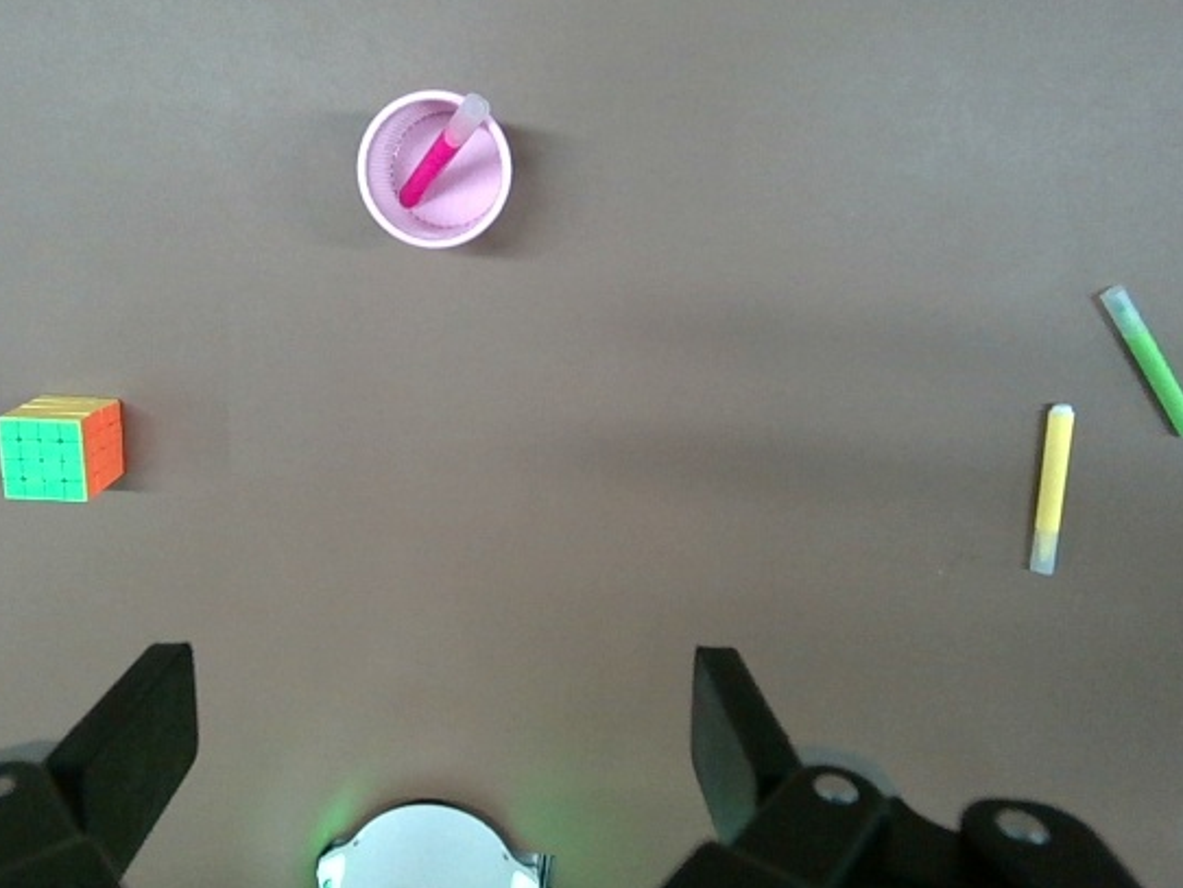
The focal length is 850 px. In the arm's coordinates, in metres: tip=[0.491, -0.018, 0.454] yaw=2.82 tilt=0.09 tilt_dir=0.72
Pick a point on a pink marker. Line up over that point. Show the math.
Pink marker: at (472, 112)
Spot straight below the gripper: (514, 359)
Offset right in the picture ≈ -0.018 m
Offset up in the picture ≈ 0.157 m
Picture right, in the arm's axes = (cos(yaw), sin(yaw)) = (cos(2.82), sin(2.82)) = (-0.949, 0.316)
Picture up, in the arm's axes = (-sin(yaw), cos(yaw)) = (-0.316, -0.949)
Move = offset right × picture right + offset up × picture up = -0.018 × (-0.949, 0.316) + 0.157 × (-0.316, -0.949) = (-0.033, -0.155) m
Target = tip + move = (0.491, -0.018) + (-0.033, -0.155) = (0.458, -0.173) m
Distance to move = √((-0.033)² + (-0.155)²) = 0.158 m
Lined up before moving (within 0.02 m)? 0.158 ≥ 0.02, so no
